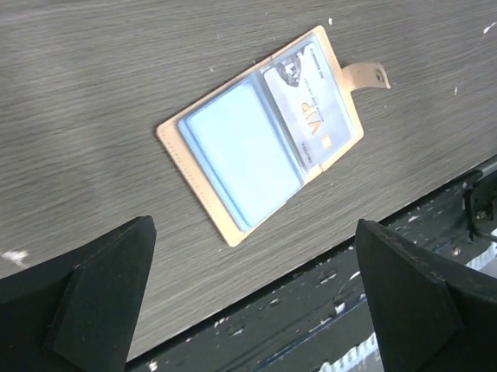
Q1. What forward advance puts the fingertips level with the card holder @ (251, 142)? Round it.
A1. I'd say 0.12 meters.

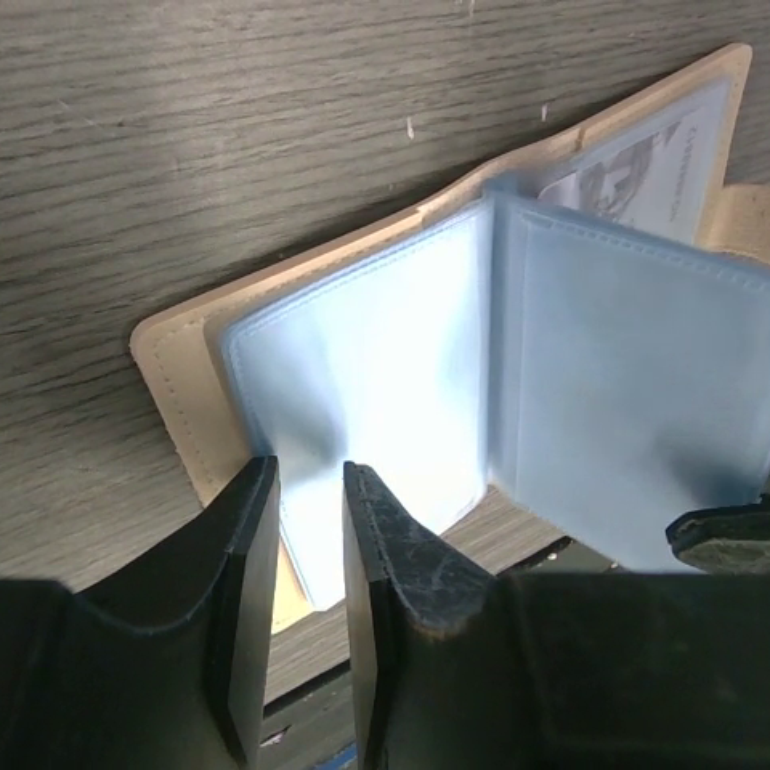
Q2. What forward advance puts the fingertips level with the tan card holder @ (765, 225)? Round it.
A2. I'd say 0.07 meters.

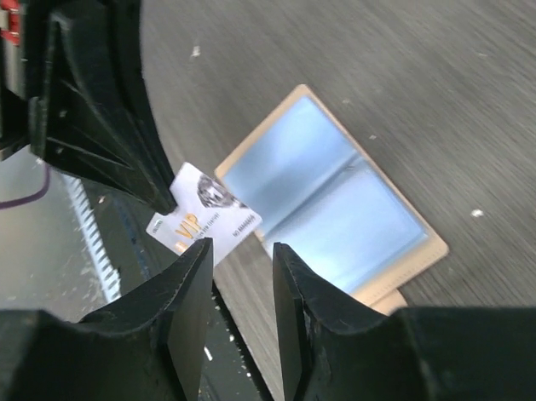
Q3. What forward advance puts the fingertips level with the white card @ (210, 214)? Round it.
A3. I'd say 0.06 meters.

